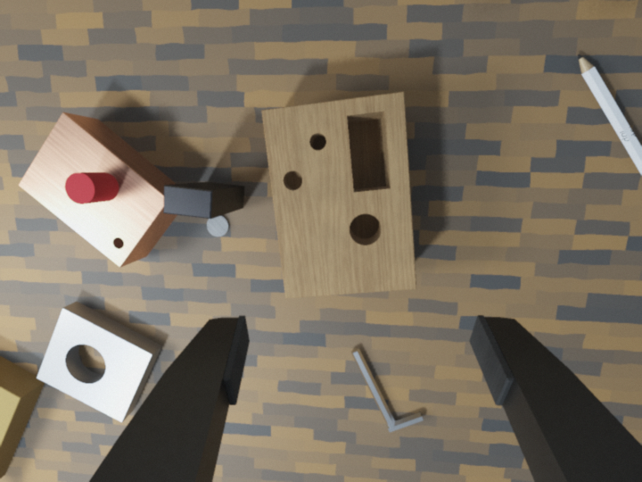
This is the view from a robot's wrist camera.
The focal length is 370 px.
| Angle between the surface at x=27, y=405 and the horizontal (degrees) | 90 |
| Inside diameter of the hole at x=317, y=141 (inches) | 0.4 |
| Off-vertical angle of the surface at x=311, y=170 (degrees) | 90 |
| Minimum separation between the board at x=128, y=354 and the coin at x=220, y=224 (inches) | 4.5 |
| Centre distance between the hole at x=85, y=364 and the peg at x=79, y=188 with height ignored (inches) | 6.4 |
